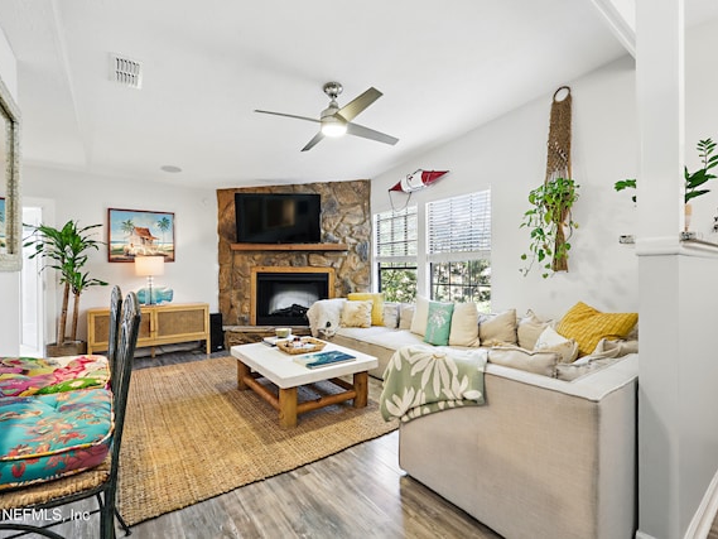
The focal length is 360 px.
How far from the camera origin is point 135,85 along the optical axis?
266 centimetres

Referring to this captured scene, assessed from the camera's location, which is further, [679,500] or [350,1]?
[350,1]

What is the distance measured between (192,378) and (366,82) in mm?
3313

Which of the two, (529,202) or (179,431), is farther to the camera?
(529,202)

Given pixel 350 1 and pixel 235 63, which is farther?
pixel 235 63

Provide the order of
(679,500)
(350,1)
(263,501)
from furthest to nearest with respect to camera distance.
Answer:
1. (350,1)
2. (263,501)
3. (679,500)

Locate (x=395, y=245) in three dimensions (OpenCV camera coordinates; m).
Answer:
(0.53, -0.35, 5.15)

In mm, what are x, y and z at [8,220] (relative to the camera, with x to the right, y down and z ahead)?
(-1994, -280, 2018)

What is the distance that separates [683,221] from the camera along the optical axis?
1459 mm

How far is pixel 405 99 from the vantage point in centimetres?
324

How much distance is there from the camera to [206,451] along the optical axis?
2.23 meters

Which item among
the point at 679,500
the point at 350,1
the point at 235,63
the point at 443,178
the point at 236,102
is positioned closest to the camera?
the point at 679,500

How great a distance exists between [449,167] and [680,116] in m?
2.95

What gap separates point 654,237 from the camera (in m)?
1.46

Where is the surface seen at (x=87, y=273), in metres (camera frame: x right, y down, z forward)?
(-3.30, 0.04, 4.33)

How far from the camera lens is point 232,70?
2.64 meters

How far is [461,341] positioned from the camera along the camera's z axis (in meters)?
3.49

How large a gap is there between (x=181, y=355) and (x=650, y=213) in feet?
16.5

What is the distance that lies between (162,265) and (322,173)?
8.09ft

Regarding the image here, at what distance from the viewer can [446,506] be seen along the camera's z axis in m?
1.73

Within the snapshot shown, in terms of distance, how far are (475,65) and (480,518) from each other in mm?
3039

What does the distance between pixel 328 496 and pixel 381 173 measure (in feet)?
14.2

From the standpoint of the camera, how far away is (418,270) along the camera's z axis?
4.80m
